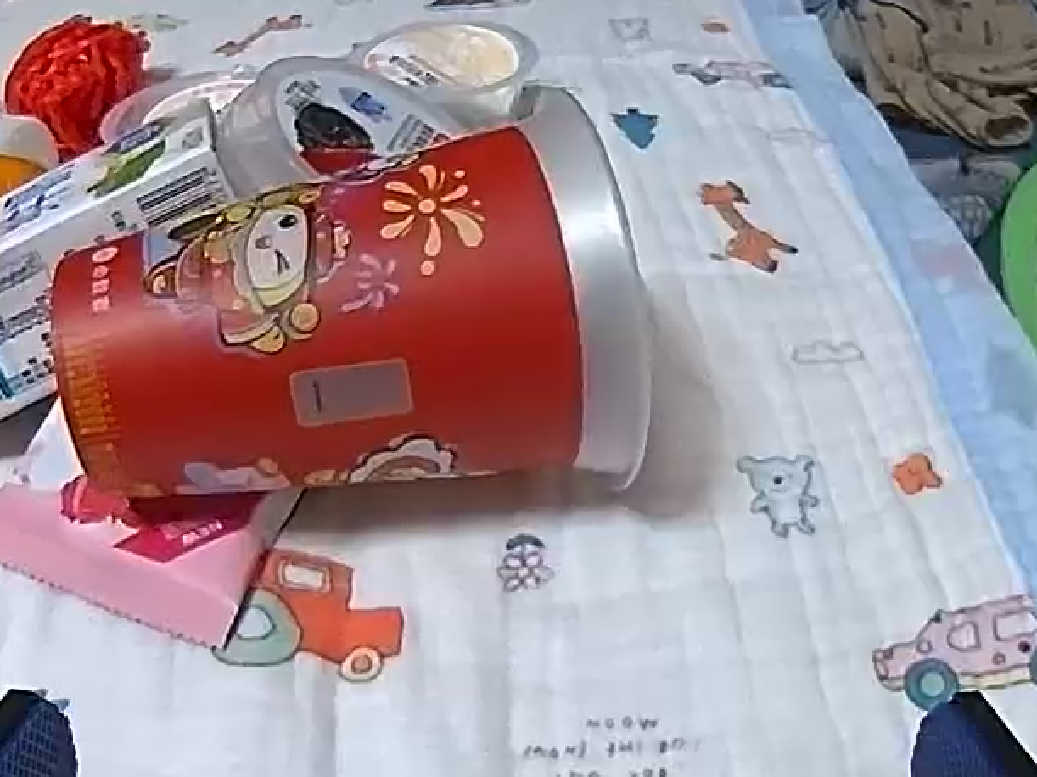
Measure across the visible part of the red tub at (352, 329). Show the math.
Physical size ≈ 11.8 cm
Edge pixels: (53, 316), (640, 283)
Apparent size = √((640 − 53)² + (316 − 283)²) = 588 px
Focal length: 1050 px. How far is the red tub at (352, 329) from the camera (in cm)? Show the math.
Distance = focal length × physical size / apparent size = 1050 × 11.8 / 588 = 21.1 cm
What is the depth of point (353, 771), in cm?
20.1
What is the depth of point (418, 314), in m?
0.20
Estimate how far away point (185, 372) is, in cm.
19.9
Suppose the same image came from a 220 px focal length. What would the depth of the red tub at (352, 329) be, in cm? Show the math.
Distance = focal length × physical size / apparent size = 220 × 11.8 / 588 = 4.4 cm
